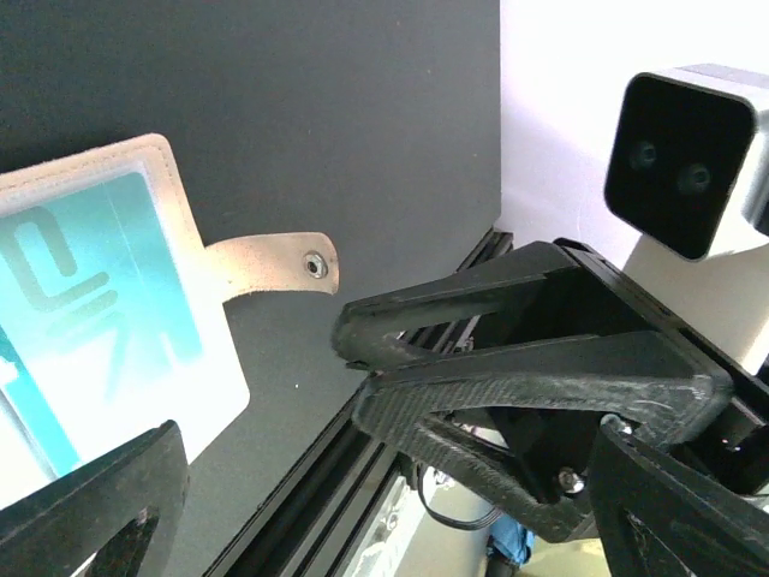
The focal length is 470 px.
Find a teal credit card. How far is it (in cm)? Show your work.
Pixel: (97, 321)
Opposite edges: (43, 204), (119, 423)
Apparent size = sqrt((119 - 43)**2 + (423 - 204)**2) = 232 px
Actual size ~ 6.3 cm
Depth = focal length * actual size / apparent size = 470 * 6.3 / 232 = 12.8 cm
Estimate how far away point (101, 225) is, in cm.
12.2
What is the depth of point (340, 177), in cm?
23.9
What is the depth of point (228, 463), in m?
0.185
